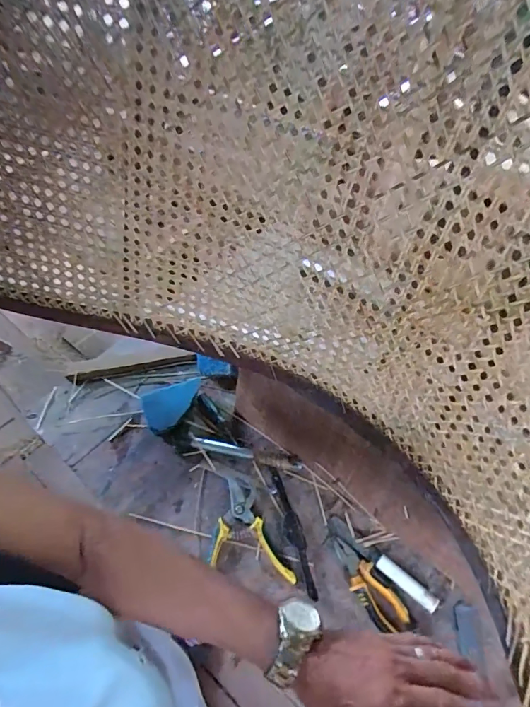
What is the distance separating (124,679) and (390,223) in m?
0.50

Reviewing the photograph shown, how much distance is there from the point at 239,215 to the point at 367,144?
0.17 metres

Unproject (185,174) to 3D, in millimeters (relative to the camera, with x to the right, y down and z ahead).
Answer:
(-98, -220, 521)

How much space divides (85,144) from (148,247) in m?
0.14

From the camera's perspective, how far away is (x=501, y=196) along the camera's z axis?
39.9 cm

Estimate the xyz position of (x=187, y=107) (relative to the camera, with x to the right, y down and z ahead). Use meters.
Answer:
(-0.090, -0.287, 0.494)

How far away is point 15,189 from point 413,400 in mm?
597

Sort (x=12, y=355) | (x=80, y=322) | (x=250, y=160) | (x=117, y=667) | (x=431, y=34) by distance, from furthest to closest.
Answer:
(x=12, y=355), (x=80, y=322), (x=250, y=160), (x=431, y=34), (x=117, y=667)

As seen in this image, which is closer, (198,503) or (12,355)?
(198,503)

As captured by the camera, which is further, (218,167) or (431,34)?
(218,167)

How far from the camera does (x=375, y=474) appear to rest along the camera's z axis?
649mm

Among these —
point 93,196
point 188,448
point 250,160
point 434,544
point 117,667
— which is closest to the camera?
point 117,667

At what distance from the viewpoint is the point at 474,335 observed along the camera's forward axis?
1.464 feet

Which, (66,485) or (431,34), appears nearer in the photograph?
(431,34)

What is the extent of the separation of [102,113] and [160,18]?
12.2 centimetres

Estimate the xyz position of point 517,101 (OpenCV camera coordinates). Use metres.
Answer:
(0.220, -0.220, 0.370)

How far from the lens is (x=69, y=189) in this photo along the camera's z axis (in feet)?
1.86

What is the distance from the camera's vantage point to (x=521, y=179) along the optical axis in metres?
0.39

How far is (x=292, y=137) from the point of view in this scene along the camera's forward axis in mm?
475

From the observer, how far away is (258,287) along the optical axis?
59.0 cm

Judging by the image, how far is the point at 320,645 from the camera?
15.40 inches

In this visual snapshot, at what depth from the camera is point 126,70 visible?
18.80 inches

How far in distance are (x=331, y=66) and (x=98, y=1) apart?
0.27 meters
